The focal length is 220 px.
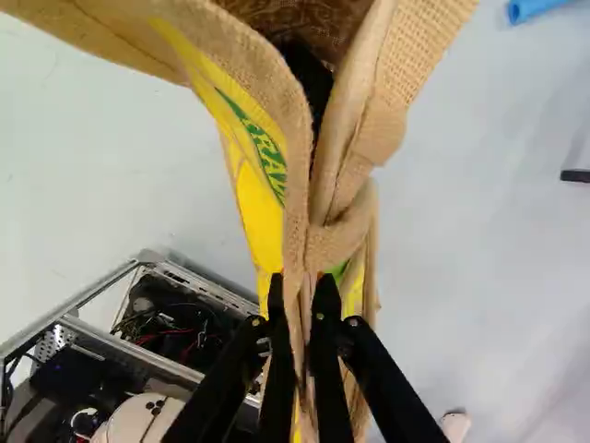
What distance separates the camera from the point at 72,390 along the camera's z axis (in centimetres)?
30.7

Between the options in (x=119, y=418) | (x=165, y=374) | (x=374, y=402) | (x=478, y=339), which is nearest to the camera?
(x=374, y=402)

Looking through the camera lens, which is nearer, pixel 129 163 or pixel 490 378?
pixel 129 163

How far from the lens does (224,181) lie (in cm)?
59.8

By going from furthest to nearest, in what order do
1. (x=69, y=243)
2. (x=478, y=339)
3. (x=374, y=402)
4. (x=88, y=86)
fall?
1. (x=478, y=339)
2. (x=69, y=243)
3. (x=88, y=86)
4. (x=374, y=402)

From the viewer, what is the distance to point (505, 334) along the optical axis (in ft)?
2.588

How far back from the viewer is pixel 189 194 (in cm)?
60.6

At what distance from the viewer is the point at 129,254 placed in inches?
25.73

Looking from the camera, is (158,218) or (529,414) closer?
(158,218)

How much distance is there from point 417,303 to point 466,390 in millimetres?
516

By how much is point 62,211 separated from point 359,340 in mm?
884

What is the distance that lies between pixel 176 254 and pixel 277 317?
644 millimetres

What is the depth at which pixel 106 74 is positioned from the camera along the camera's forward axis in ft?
1.681

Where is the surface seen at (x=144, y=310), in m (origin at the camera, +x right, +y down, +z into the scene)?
(-0.396, 0.198, 0.542)

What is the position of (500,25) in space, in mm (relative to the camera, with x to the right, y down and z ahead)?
(463, -485, 490)

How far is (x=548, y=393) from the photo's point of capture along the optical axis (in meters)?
0.915

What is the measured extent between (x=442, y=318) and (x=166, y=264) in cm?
89.8

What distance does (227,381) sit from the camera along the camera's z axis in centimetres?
9.5

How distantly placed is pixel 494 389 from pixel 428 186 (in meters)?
0.936

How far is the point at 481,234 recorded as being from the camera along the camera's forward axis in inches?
26.03

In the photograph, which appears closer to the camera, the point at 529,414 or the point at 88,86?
the point at 88,86

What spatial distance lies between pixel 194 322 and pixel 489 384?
3.777ft

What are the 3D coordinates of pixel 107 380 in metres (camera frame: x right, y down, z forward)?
(-0.315, 0.240, 0.342)
